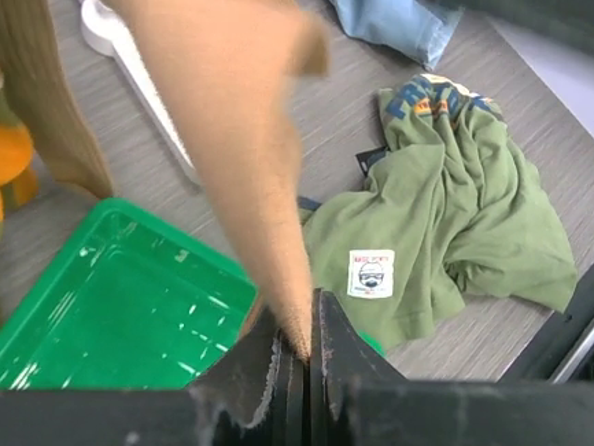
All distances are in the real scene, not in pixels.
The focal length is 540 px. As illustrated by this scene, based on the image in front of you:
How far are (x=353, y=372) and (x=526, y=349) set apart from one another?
0.506 meters

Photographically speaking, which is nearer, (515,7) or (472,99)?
(515,7)

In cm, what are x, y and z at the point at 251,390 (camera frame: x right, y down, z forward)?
(-0.7, 2.4, 7.8)

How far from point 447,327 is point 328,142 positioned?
0.217 meters

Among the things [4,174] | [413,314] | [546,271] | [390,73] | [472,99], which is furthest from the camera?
[390,73]

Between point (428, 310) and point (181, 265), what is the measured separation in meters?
0.211

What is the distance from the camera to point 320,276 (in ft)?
1.474

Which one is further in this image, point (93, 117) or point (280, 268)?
point (93, 117)

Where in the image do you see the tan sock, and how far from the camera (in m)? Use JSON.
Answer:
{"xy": [221, 80], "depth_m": 0.117}

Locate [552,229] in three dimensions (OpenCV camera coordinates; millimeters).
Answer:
(261, 7, 539)

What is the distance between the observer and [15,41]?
0.286m

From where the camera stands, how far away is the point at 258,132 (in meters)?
0.113

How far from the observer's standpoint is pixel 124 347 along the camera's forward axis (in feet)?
1.355

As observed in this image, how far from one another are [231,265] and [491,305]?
0.281 metres

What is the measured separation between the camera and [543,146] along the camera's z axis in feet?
2.106

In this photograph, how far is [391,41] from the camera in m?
0.592

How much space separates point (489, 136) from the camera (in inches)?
20.21

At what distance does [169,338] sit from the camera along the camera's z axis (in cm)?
42.5
